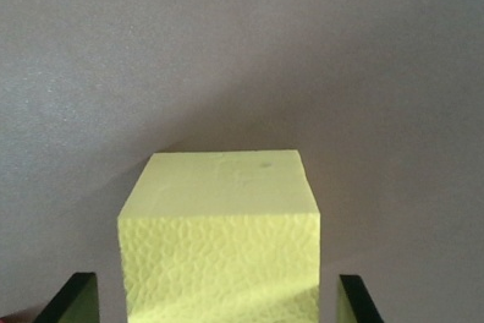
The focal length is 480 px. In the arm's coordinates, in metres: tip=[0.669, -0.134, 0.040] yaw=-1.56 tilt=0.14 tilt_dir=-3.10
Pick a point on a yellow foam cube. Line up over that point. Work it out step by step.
Yellow foam cube: pixel (219, 231)
Where the gripper would land: (216, 306)
Offset right in the image: about 0.003 m
Offset up in the image: about 0.036 m
Image right, in the arm's axes = (cos(yaw), sin(yaw)) = (cos(-1.56), sin(-1.56)) = (0.011, -1.000)
Image up, in the arm's axes = (-sin(yaw), cos(yaw)) = (1.000, 0.011)
Move = offset right * image right + offset up * image up = 0.003 * (0.011, -1.000) + 0.036 * (1.000, 0.011) = (0.036, -0.003) m
New position = tip + move = (0.669, -0.134) + (0.036, -0.003) = (0.705, -0.137) m
Distance to move = sqrt(0.036^2 + (-0.003)^2) = 0.036 m
Lined up before the move (within 0.02 m)? 0.036 >= 0.02, so no
